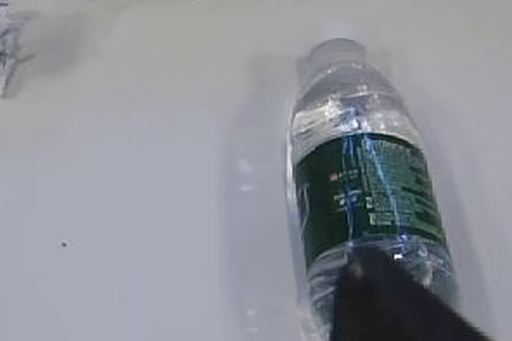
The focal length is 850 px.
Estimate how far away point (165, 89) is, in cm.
49.3
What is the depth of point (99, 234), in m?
0.430
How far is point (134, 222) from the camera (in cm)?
43.2
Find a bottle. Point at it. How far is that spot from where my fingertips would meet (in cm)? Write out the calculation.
Where the fingertips would meet: pixel (142, 273), depth ≈ 12.1 cm
Bottle: pixel (357, 154), depth ≈ 37.0 cm
Forward = object depth - fingertip depth = 37.0 - 12.1 = 24.9 cm
Right of the fingertips ≈ 9.1 cm
Down from the fingertips ≈ 0.1 cm
Straight-line distance = sqrt(forward^2 + right^2 + down^2) = sqrt(24.9^2 + 9.1^2 + 0.1^2) = 26.5 cm
